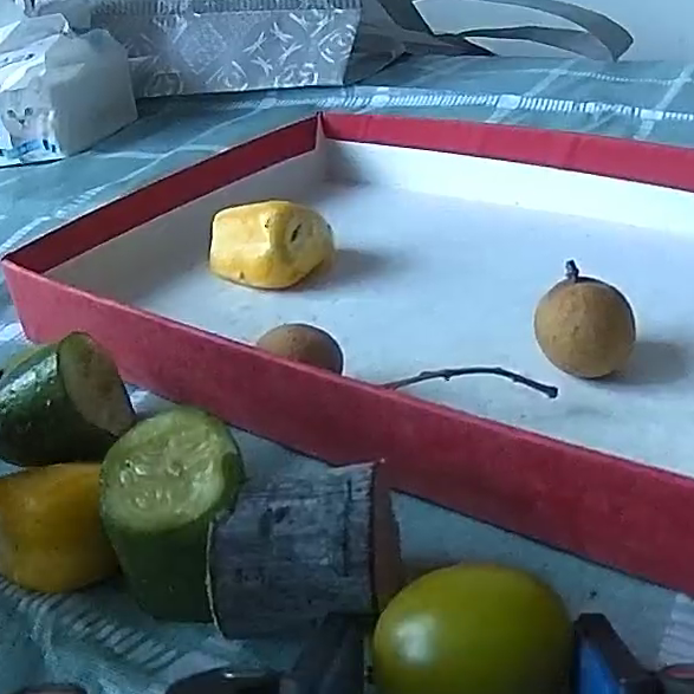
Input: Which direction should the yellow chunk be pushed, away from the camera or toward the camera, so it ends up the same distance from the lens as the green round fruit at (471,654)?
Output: toward the camera
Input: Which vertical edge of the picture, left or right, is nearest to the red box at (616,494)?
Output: right
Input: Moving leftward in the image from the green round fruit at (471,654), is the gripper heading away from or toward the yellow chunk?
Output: toward
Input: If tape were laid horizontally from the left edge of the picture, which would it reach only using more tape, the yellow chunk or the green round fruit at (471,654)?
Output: the green round fruit
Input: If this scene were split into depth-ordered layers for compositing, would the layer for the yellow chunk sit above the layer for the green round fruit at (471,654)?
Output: no
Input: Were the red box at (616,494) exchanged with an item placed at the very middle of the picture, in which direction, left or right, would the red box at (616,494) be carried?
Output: left
